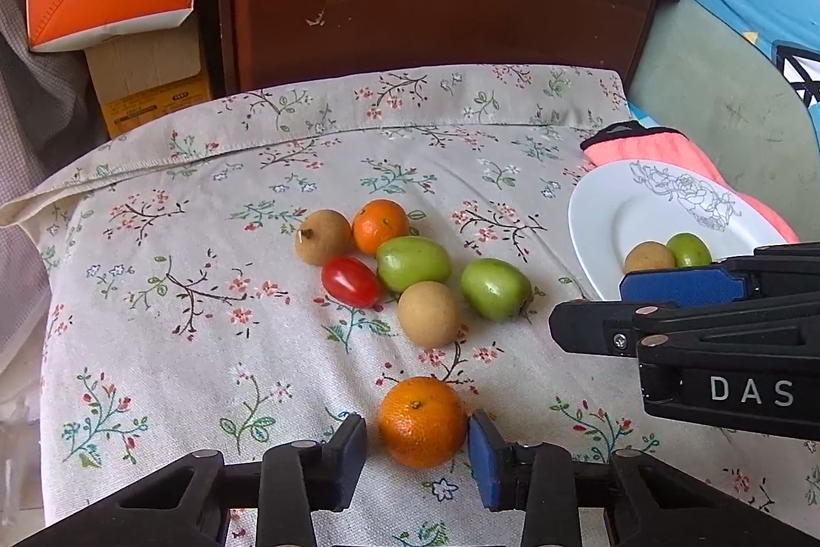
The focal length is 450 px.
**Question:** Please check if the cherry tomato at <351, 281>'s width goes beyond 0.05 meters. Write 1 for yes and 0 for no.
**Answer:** 0

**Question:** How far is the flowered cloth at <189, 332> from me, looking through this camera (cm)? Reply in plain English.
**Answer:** In this image, the depth of the flowered cloth at <189, 332> is roughly 19.4 centimeters.

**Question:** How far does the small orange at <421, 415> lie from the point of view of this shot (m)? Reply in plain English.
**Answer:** Looking through the camera, the small orange at <421, 415> is about 0.148 meters away.

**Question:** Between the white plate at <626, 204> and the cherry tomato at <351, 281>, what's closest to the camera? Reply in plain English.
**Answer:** Between the white plate at <626, 204> and the cherry tomato at <351, 281>, the one closer to the camera is the cherry tomato.

